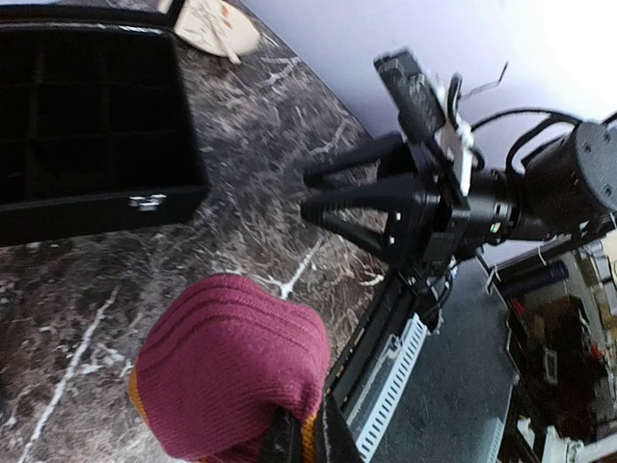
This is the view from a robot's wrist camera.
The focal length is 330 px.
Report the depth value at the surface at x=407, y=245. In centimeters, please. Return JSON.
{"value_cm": 21.2}
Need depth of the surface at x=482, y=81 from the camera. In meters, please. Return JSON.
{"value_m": 0.554}
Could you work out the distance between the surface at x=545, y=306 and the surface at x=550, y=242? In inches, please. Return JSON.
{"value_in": 105.6}
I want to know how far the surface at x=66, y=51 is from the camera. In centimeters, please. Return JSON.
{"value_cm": 28.5}
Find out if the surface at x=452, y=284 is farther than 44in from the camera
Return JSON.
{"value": false}
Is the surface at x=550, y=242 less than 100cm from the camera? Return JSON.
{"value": true}
